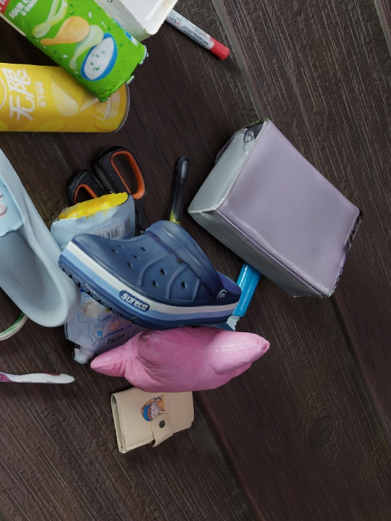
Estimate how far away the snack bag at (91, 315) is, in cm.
73.5
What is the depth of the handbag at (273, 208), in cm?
84.9
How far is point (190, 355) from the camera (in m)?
0.697
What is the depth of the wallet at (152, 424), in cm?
84.7
